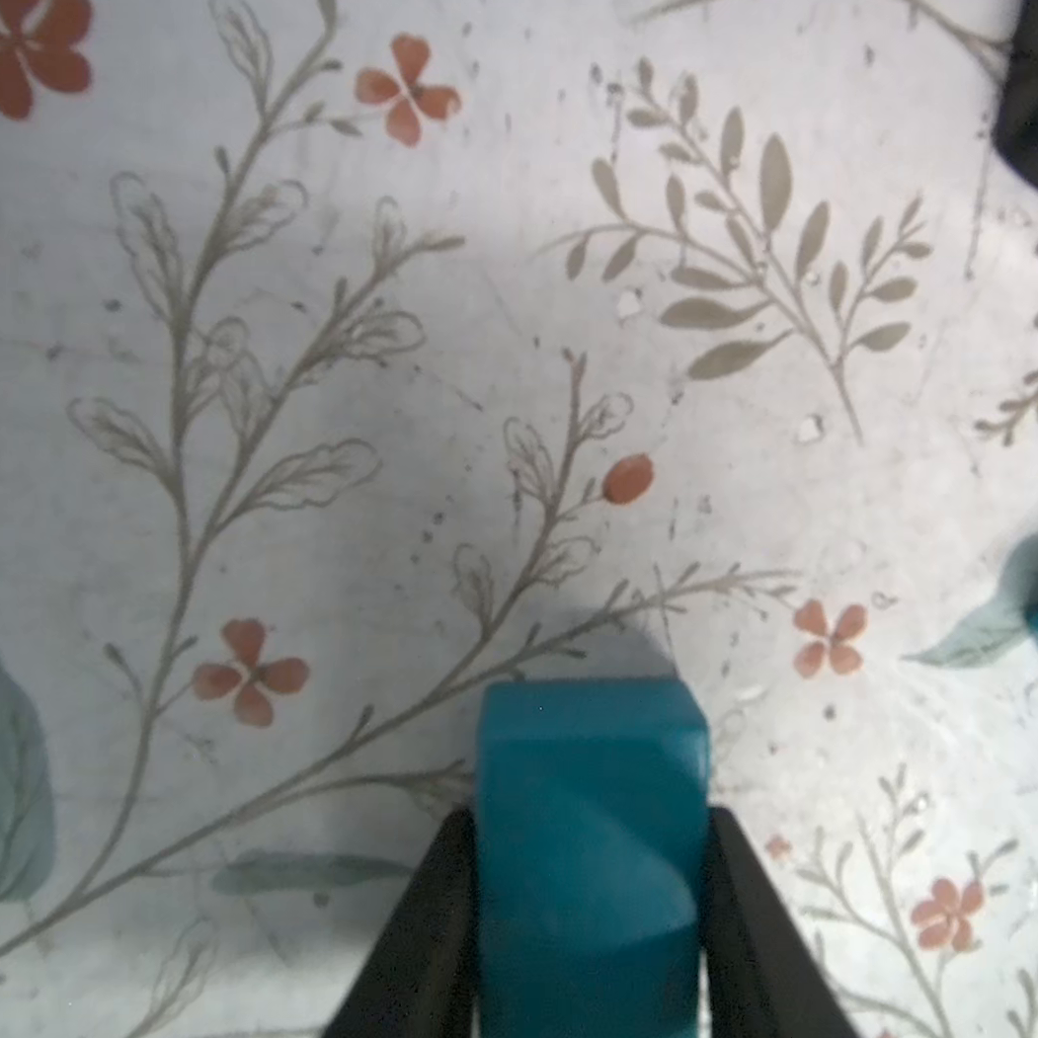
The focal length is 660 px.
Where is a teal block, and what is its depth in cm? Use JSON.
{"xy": [591, 755], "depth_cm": 8.2}
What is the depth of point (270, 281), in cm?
8.6
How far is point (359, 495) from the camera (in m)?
0.090
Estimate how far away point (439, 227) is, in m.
0.088
